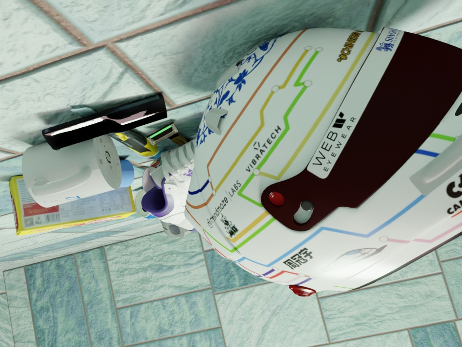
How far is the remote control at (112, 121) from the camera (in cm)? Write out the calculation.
Opposite edges: (46, 142), (165, 104)
Actual span across the line of sight ≈ 14.4 cm
Span in the image = √((165 − 46)² + (142 − 104)²) = 125 px
Focal length ≈ 440 px
Distance from the camera = focal length × actual span / span in the image = 440 × 14.4 / 125 = 50.7 cm
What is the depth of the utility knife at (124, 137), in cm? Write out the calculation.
Opposite edges: (77, 105), (155, 155)
Actual span across the line of sight ≈ 12.3 cm
Span in the image = √((155 − 77)² + (155 − 105)²) = 93 px
Distance from the camera = focal length × actual span / span in the image = 440 × 12.3 / 93 = 58.2 cm
